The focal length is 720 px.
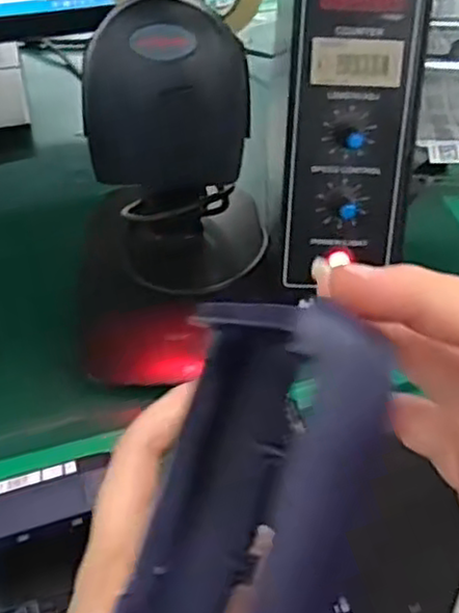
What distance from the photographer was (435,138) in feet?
1.30

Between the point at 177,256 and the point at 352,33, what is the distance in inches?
7.65

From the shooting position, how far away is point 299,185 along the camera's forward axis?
401mm

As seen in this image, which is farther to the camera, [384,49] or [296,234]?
[296,234]

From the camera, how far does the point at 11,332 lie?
46.8 centimetres

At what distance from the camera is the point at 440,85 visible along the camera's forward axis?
41.6 centimetres

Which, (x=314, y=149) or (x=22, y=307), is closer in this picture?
(x=314, y=149)

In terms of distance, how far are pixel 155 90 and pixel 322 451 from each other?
191 mm

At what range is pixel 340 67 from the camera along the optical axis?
368 mm

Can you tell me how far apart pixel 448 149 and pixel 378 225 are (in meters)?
0.06

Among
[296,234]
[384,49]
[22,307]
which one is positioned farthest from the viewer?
[22,307]

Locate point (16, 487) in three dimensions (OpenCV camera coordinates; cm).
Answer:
(-10.5, 8.8, 36.8)

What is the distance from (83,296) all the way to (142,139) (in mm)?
189

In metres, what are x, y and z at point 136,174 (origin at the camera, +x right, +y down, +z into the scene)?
(-0.041, -0.058, 0.314)

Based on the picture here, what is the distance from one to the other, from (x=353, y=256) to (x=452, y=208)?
0.19 metres

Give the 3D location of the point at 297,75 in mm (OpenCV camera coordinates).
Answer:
(36, -123, 376)

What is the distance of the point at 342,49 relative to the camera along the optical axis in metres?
0.37

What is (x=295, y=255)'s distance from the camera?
1.372 ft

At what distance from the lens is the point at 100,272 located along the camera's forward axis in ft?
1.57

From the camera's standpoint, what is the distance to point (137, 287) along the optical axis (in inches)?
18.72

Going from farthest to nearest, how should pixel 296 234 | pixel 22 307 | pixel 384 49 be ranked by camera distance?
pixel 22 307, pixel 296 234, pixel 384 49

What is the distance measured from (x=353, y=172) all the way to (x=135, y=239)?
0.17 m
